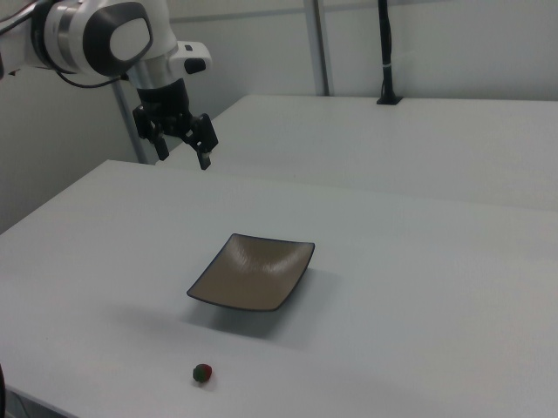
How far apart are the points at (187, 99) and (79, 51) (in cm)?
21.2
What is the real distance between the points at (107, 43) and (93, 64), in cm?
3.3
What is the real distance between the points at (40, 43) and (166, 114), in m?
0.21
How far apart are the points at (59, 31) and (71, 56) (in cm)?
3.2
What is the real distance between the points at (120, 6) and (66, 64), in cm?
10.7
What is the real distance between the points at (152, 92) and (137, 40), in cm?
12.2
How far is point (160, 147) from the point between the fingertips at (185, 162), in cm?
5.1
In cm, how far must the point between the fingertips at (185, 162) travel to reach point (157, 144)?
5.8
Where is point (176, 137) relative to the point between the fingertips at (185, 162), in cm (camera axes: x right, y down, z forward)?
-0.6, -3.8, -5.1
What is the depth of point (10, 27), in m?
0.69
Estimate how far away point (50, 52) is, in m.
0.70
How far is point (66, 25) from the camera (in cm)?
67.5
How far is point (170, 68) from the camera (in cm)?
79.6
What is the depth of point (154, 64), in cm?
77.9
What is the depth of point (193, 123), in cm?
85.0
